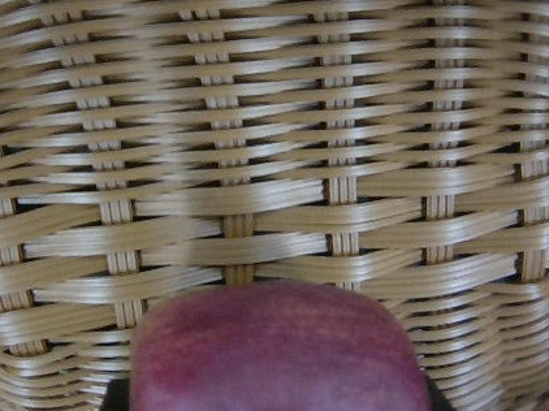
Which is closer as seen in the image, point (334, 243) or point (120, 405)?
point (120, 405)

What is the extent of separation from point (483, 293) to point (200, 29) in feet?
0.404

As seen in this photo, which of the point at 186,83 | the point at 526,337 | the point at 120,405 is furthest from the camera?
the point at 526,337

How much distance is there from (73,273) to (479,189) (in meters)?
0.121

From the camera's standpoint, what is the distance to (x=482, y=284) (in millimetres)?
199

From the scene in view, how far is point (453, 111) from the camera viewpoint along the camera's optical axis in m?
0.172

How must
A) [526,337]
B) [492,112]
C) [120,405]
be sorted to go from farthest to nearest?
[526,337]
[492,112]
[120,405]

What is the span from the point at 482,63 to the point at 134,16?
0.095 m

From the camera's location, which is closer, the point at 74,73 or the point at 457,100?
the point at 74,73

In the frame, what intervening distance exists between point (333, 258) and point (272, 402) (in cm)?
6.5

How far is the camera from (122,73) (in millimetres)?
149

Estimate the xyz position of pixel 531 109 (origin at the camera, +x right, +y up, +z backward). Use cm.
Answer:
(7.3, 2.8, -18.0)

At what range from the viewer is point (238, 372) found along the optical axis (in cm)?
12.5

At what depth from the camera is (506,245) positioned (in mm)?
194

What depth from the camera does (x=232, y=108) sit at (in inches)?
6.19

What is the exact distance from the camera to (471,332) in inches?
8.13

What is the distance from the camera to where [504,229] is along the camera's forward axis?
194mm

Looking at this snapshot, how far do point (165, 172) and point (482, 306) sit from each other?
0.113 meters

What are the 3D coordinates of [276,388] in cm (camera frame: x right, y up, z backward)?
(0.0, -3.7, -12.4)

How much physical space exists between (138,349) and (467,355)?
0.118 metres

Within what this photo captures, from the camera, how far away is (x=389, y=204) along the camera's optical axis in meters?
0.179

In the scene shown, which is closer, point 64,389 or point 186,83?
point 186,83

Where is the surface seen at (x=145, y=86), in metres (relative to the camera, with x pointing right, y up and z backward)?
(-0.033, 0.030, -0.151)
